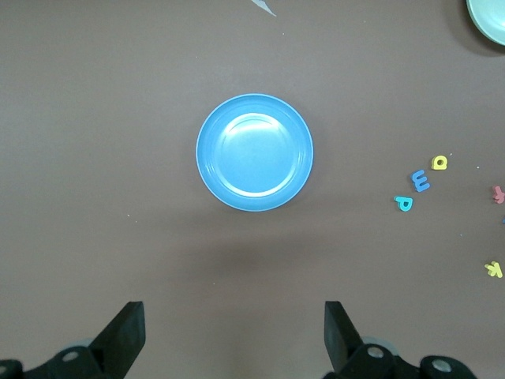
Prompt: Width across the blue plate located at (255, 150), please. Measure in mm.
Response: 197 mm

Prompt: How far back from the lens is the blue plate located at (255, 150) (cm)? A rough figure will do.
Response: 53 cm

